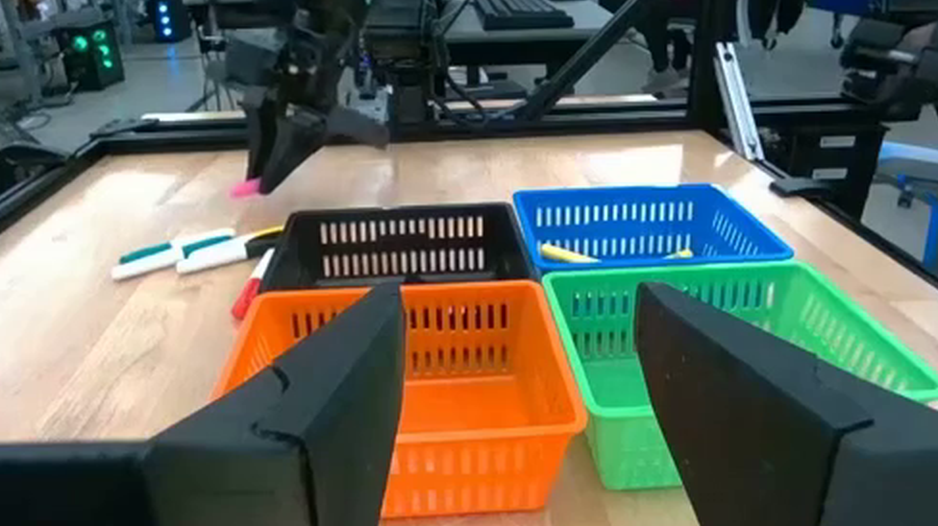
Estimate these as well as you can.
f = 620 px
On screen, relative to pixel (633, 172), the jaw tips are lower.
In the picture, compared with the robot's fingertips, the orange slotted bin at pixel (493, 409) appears lower.
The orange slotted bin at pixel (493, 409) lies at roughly 13.0 in from the camera.
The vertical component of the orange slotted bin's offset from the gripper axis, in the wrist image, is 6.4 in down.
